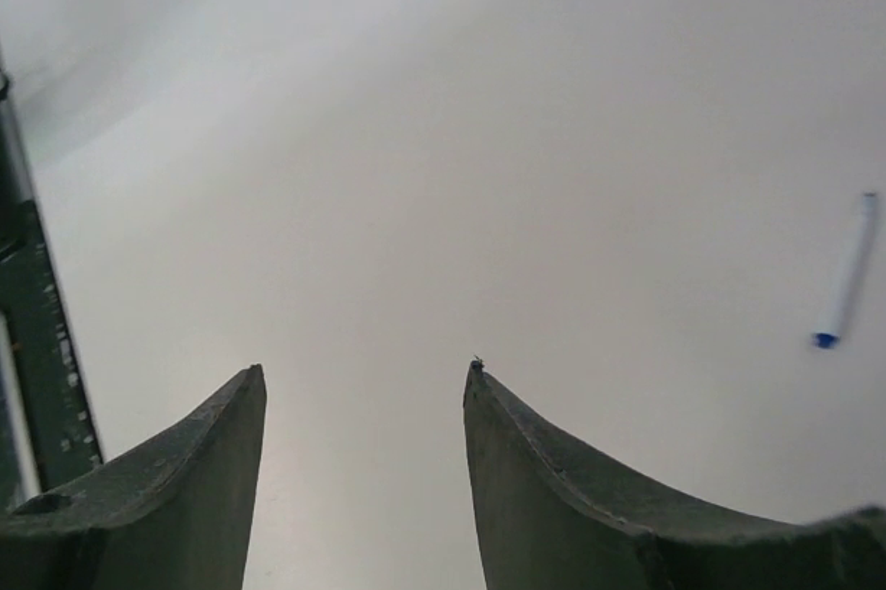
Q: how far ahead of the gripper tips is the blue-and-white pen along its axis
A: 10.7cm.
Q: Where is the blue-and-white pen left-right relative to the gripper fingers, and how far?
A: 22.9cm right.
